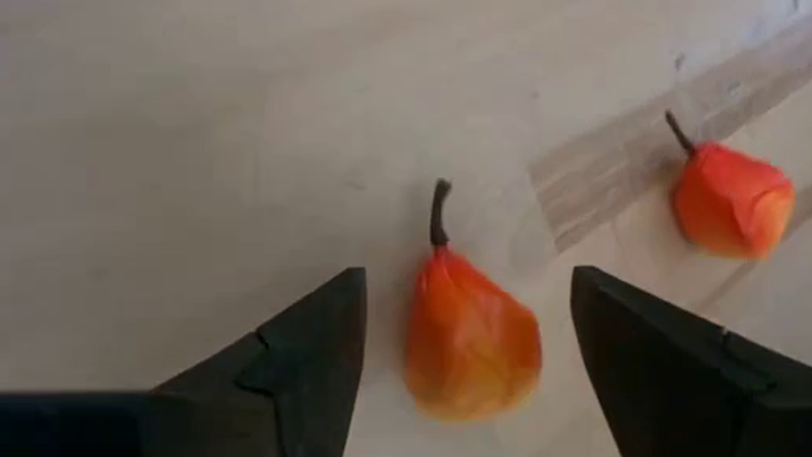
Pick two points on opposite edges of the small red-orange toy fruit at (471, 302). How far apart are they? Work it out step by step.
True size ≈ 2.4 cm
Opposite edges: (414, 297), (526, 308)
Apparent size = √((526 − 414)² + (308 − 297)²) = 113 px
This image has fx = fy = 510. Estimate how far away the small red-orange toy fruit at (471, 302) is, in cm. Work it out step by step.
Depth = focal length × true size ÷ apparent size = 510 × 2.4 ÷ 113 = 10.8 cm
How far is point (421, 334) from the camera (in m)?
0.109
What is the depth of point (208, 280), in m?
0.098
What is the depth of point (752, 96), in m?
0.170
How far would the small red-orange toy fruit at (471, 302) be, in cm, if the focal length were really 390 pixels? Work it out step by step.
Depth = focal length × true size ÷ apparent size = 390 × 2.4 ÷ 113 = 8.3 cm
